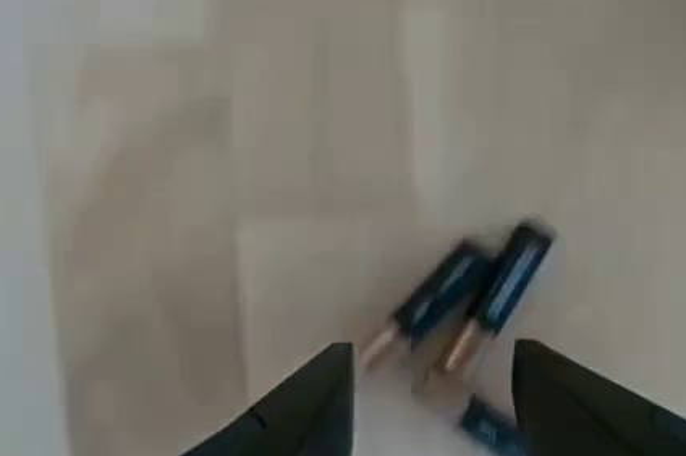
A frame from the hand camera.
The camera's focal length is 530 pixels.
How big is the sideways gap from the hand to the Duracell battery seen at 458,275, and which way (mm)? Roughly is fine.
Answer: 9 mm to the right.
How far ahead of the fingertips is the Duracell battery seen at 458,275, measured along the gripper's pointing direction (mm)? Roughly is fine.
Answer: 30 mm from the fingertips.
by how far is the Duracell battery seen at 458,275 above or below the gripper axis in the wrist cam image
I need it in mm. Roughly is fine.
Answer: You need 10 mm up.
